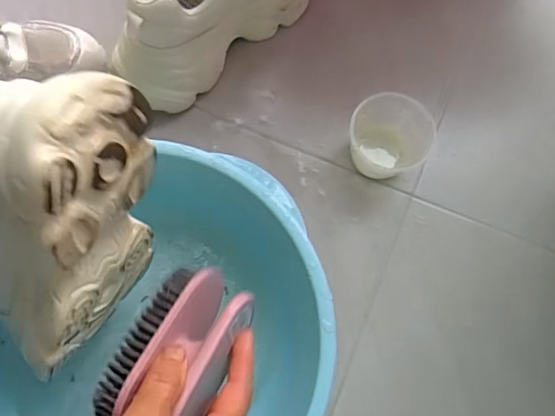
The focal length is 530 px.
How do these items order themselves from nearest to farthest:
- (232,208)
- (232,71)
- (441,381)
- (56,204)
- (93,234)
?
(56,204)
(93,234)
(232,208)
(441,381)
(232,71)

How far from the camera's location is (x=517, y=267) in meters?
0.504

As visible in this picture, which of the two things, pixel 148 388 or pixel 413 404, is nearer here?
pixel 148 388

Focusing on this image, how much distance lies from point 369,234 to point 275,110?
0.164 meters

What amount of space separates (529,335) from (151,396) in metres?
0.370

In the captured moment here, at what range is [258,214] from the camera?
0.425 metres

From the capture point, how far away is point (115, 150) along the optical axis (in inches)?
11.25

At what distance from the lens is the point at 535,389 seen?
19.00 inches

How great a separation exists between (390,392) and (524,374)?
0.398 feet

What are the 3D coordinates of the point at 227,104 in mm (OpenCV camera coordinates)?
(-52, -107, 542)

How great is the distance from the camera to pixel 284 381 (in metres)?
0.413

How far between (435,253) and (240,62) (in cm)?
27.5

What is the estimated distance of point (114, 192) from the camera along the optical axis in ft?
1.000

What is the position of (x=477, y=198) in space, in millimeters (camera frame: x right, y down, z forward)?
(213, -10, 578)

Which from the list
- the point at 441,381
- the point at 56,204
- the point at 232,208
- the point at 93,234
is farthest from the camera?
the point at 441,381

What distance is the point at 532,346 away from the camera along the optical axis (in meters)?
0.491

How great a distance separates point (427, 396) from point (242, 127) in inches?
12.10

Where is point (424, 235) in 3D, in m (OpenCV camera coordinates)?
(0.140, 0.027, 0.515)

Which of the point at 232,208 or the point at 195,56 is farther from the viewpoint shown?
the point at 195,56

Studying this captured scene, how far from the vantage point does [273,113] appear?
0.559 m

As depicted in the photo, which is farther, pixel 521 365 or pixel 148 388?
pixel 521 365

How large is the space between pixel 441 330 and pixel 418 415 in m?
0.077

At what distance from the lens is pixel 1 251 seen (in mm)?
315
